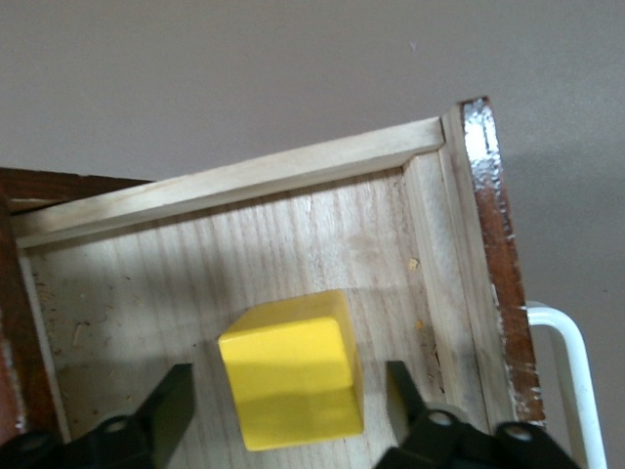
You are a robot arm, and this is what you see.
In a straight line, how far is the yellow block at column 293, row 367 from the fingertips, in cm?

2.5

